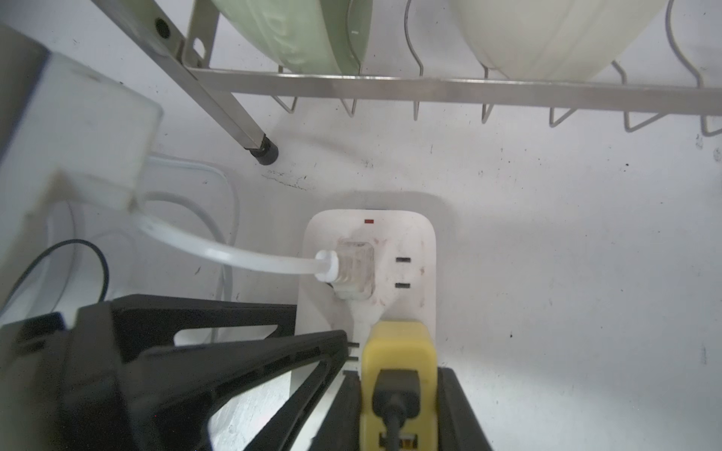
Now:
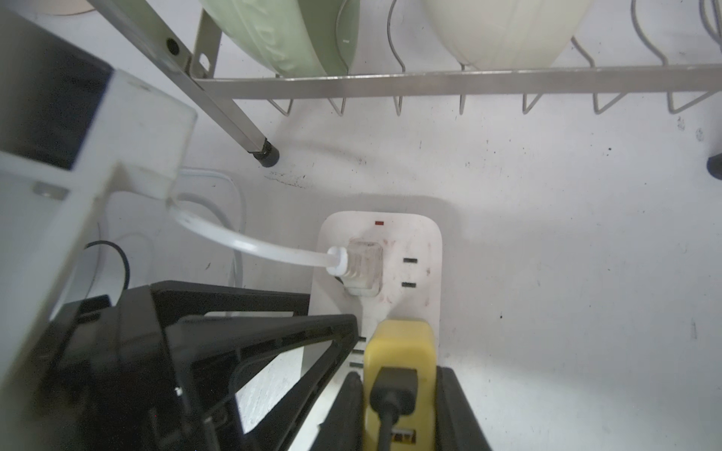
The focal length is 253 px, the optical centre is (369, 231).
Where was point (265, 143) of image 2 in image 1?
[264, 139]
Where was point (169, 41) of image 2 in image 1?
[158, 21]
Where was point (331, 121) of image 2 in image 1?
[337, 118]
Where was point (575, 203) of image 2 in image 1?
[590, 221]
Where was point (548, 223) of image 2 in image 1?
[561, 241]
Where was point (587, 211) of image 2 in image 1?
[602, 230]
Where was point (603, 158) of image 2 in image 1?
[621, 175]
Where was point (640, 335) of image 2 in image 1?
[650, 361]
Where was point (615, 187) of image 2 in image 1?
[632, 206]
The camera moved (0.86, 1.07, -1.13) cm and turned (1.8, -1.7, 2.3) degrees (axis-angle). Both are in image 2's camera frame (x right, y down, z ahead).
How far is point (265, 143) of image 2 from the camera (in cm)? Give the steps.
Same point in image 1: (264, 139)
Lens distortion: small
Corrected for the turn = (264, 139) rotated by (-1.8, 1.7, -2.3) degrees = (270, 153)
Parallax in y = 153 - 143 = 10 px
Pixels from centre = 153 - 231 = -78 px
Depth = (focal length * move down - pixels from centre * move ahead) / parallax = (253 * 1.07 - (-78) * (-1.13)) / 10 = (270.71 - 88.14) / 10 = 182.57 / 10 = 18.3 cm
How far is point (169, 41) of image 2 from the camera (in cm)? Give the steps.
Same point in image 1: (158, 21)
Lens distortion: small, but non-square pixels can throw off triangulation
Depth by eye ~ 11.6 cm
